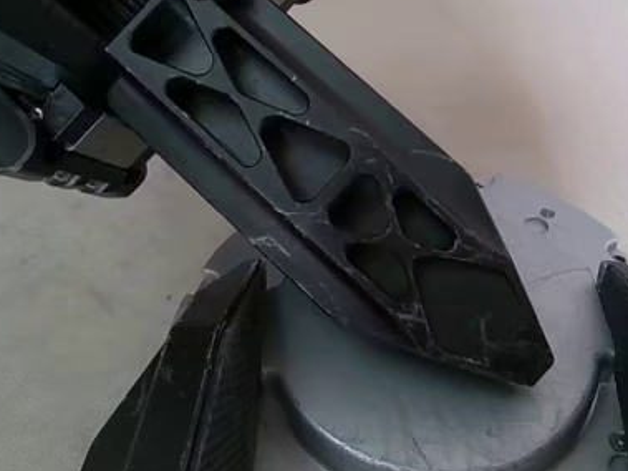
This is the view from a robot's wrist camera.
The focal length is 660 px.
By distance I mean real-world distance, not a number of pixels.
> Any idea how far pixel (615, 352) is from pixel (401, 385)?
3.2 cm.
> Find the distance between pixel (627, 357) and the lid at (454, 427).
2.7 cm.
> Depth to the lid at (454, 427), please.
8.8 cm.
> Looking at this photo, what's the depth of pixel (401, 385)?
9.3 cm.
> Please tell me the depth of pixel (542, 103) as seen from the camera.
19.7 cm.
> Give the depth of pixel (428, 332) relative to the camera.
8.0 cm.
